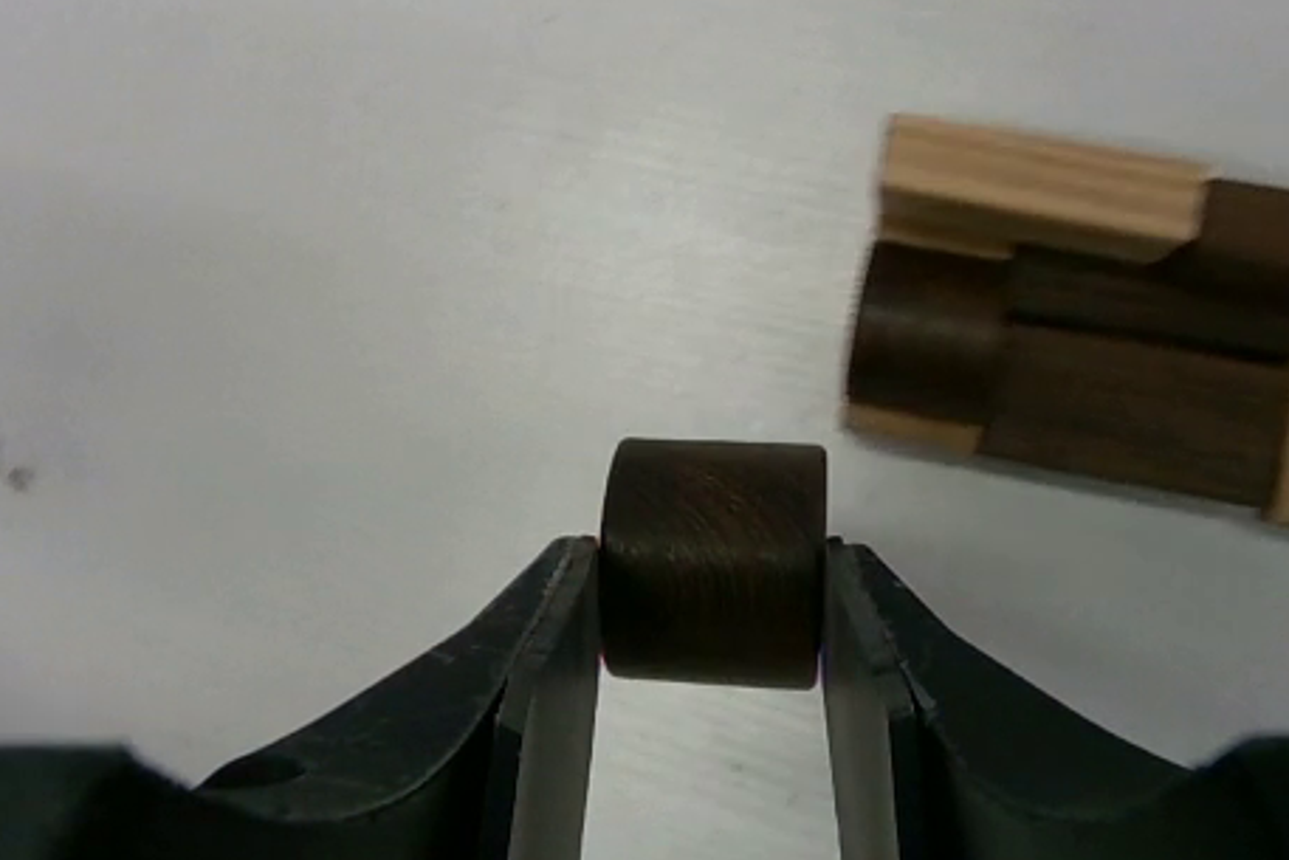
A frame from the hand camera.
Check the length of the dark brown block at x=1174, y=418.
Options: 6 cm | 9 cm | 3 cm | 2 cm
6 cm
